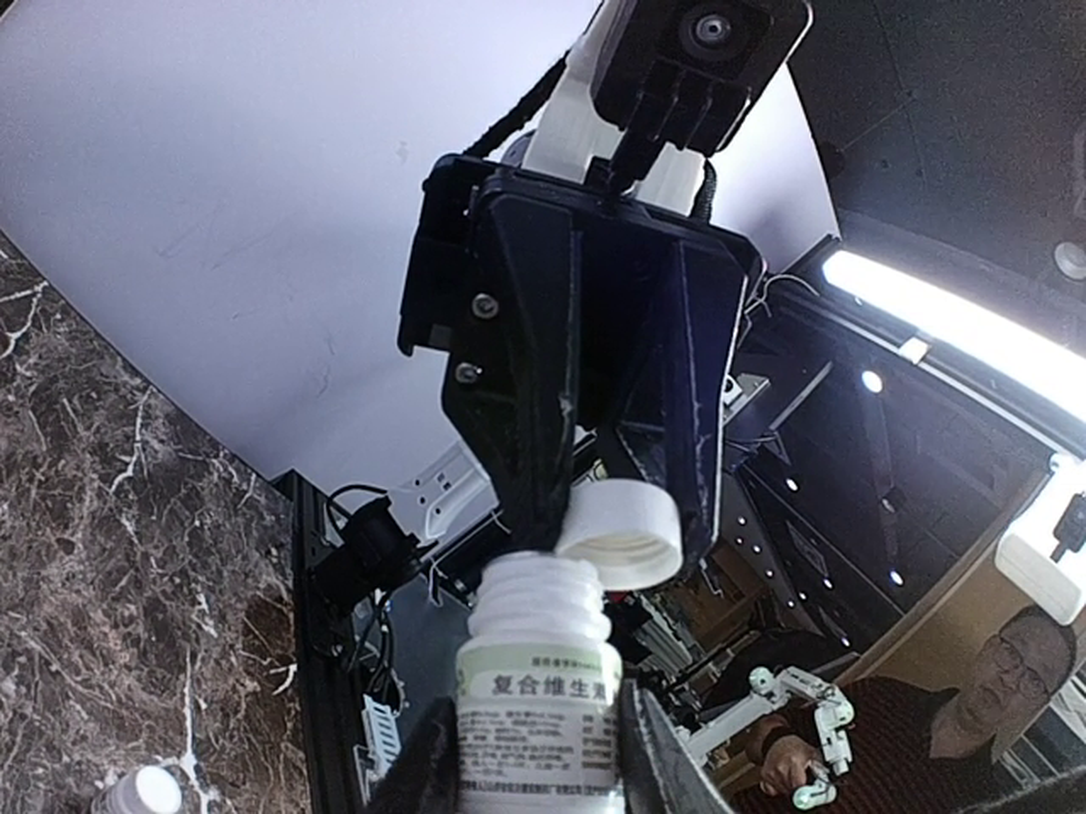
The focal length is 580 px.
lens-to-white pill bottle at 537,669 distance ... 3.3 inches
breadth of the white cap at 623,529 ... 0.8 inches
